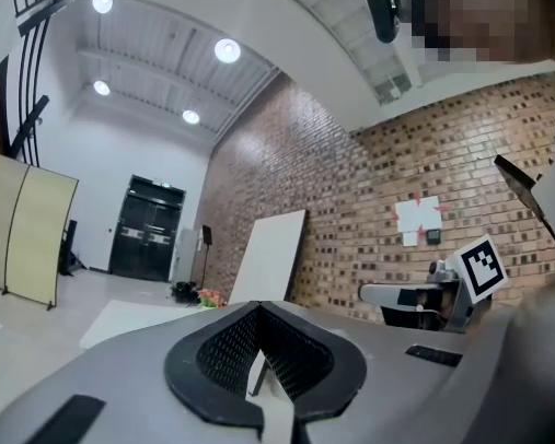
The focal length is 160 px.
Query: Which has more distance from the camera: point (174,161) or point (116,311)?
Result: Point (174,161).
Query: More than 0.3 m between the camera and the table at (139,318)?
Result: Yes.
